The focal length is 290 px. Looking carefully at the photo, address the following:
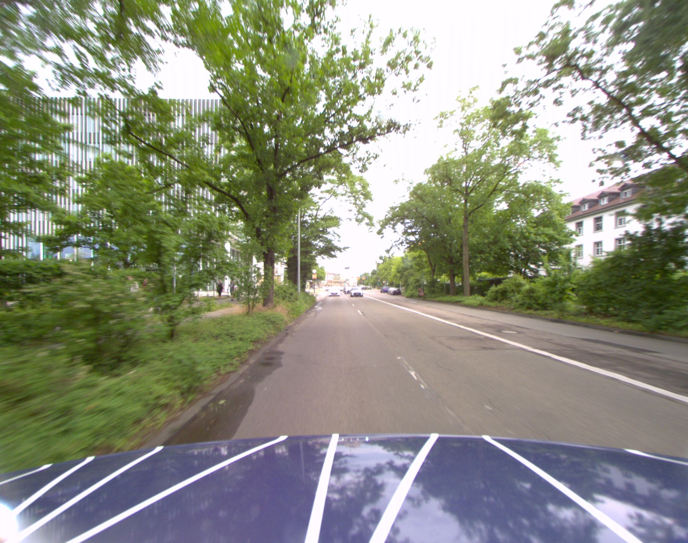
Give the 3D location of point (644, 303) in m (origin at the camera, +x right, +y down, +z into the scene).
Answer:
(10.91, 1.17, 10.93)

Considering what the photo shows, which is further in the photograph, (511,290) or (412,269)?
(412,269)

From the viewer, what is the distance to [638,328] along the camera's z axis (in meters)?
10.6

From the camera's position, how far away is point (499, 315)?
16.2 meters

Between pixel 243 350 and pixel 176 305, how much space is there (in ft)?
5.59

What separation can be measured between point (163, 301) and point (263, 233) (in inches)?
242

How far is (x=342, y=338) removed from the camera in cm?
923

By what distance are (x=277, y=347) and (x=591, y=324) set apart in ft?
41.6

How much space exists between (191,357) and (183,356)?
20 centimetres

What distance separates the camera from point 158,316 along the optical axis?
5.24 metres

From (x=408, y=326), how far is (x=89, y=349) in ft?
30.3

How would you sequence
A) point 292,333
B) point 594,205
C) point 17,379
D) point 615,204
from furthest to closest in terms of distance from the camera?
1. point 594,205
2. point 615,204
3. point 292,333
4. point 17,379

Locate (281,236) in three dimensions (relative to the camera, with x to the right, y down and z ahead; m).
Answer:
(-2.57, -1.42, 12.04)

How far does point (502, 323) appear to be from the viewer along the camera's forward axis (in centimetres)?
1211

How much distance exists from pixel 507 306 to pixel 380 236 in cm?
2058

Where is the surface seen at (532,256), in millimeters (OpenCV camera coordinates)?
(19284, -1524, 30843)

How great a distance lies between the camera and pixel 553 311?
1545 centimetres

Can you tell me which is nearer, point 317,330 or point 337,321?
point 317,330

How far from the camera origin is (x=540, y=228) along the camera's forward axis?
28.8m

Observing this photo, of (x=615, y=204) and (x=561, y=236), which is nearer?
(x=561, y=236)

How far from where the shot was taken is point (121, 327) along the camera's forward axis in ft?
13.8

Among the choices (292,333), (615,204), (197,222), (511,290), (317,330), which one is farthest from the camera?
(615,204)

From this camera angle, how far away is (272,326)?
9829mm
